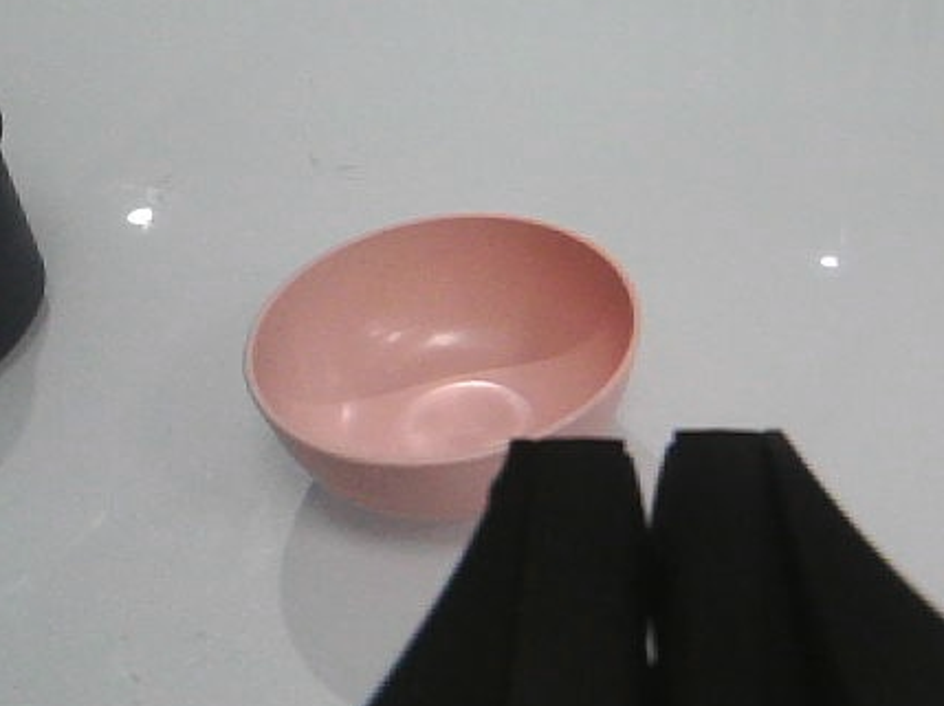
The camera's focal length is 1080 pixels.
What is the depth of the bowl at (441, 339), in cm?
38.2
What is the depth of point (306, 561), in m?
0.362
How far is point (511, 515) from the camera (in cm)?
9.7
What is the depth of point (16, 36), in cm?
71.7
